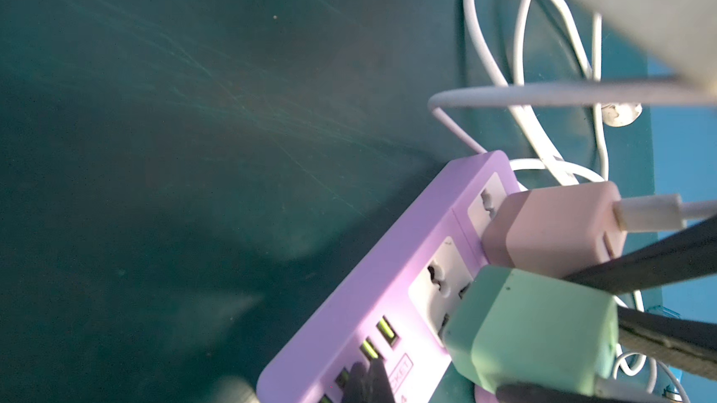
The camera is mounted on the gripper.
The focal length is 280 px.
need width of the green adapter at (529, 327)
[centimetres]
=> About 3.7 centimetres.
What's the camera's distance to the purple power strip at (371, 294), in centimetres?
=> 10.6 centimetres.
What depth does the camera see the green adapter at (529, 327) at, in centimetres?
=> About 9.9 centimetres from the camera.
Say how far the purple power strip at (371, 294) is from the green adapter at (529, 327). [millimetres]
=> Best guess: 57 millimetres.
